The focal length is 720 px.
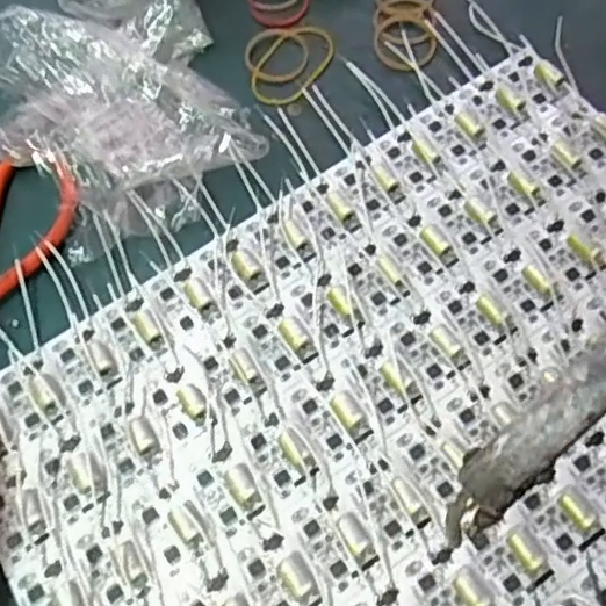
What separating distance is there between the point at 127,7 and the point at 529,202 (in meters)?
0.204

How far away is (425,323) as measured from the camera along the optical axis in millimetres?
279

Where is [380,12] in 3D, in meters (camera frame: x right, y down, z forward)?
(0.037, -0.137, 0.328)

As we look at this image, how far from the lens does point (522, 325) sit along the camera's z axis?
275 millimetres

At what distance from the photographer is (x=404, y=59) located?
1.040 feet

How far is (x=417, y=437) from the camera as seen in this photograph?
264 millimetres

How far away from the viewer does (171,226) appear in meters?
0.298

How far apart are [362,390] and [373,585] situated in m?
0.065

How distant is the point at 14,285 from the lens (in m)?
0.294

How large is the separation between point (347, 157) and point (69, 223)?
0.394 ft

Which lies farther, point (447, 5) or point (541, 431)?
point (447, 5)

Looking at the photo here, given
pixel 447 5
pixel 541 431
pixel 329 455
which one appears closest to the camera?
pixel 541 431

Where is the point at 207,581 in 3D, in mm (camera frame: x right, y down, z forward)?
(-32, 93, 255)

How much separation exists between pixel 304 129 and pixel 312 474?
0.476ft

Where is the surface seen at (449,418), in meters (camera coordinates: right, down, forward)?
(0.053, 0.041, 0.266)

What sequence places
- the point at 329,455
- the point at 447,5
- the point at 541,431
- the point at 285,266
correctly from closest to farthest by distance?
the point at 541,431, the point at 329,455, the point at 285,266, the point at 447,5

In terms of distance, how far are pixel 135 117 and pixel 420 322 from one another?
0.150m

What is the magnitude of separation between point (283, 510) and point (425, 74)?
0.192 metres

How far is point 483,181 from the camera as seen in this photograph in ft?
0.975

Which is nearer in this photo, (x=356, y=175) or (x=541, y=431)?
(x=541, y=431)

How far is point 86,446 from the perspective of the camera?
0.272 m

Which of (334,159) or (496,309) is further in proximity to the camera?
(334,159)

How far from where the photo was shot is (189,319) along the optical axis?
288 millimetres
